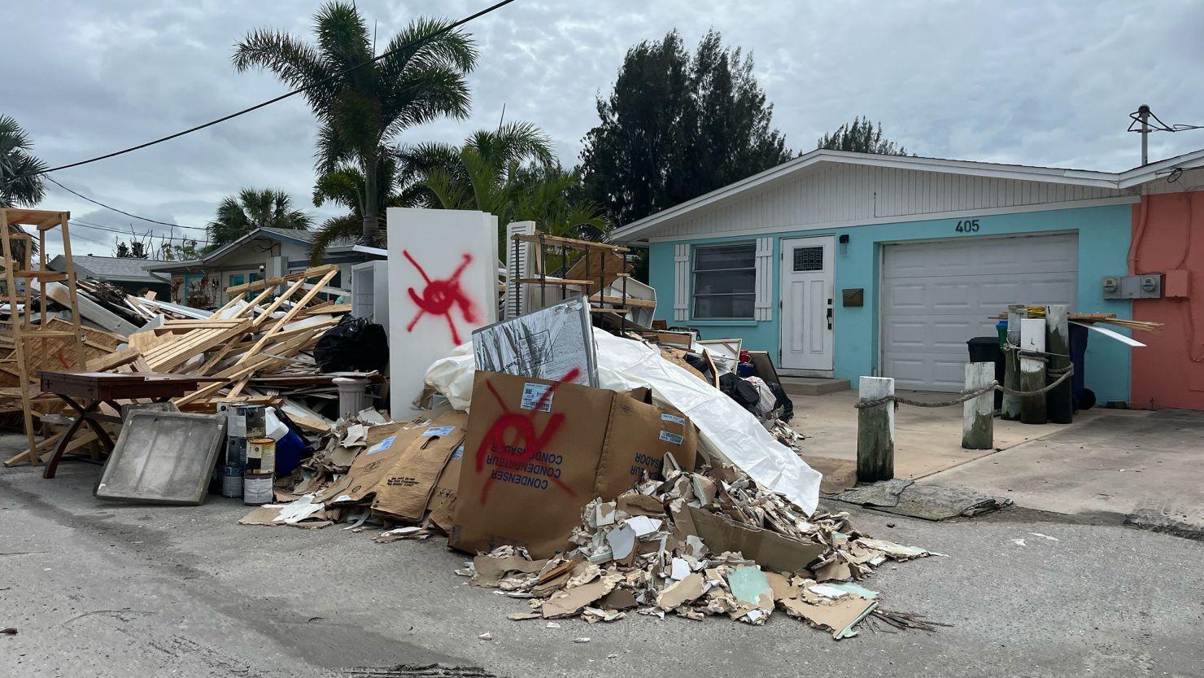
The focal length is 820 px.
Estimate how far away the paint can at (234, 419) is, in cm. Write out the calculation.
Endpoints: (232, 402), (232, 436)
Physical size ≈ 25.9 cm
Apparent size = 436 - 402 = 34 px
Depth = focal length · physical size / apparent size = 820 · 25.9 / 34 = 624.6 cm
